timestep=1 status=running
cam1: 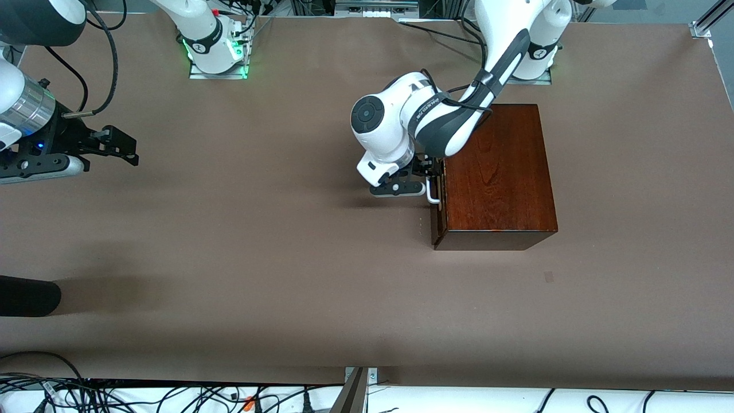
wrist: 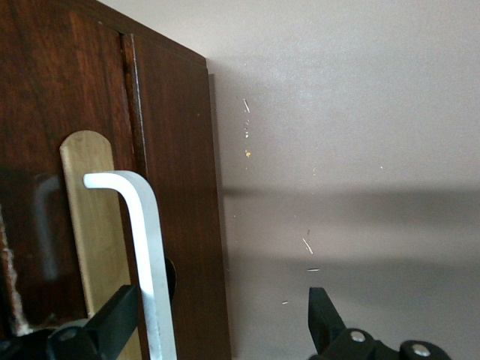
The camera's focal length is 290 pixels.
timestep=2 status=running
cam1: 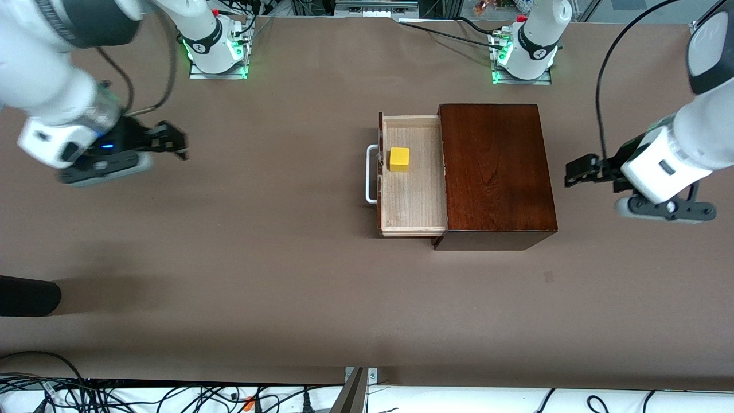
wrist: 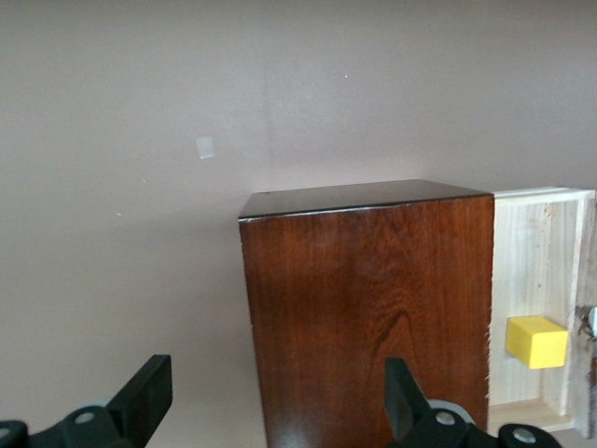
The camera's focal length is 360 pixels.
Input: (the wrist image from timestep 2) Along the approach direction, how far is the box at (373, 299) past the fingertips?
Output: 0.207 m
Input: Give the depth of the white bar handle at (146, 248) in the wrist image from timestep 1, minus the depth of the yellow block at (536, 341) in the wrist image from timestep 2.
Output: -0.317 m
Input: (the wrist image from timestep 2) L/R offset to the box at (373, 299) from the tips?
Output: right by 0.084 m
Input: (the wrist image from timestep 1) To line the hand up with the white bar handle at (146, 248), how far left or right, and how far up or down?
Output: left by 0.035 m, up by 0.034 m
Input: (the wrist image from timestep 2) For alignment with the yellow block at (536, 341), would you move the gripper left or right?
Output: right
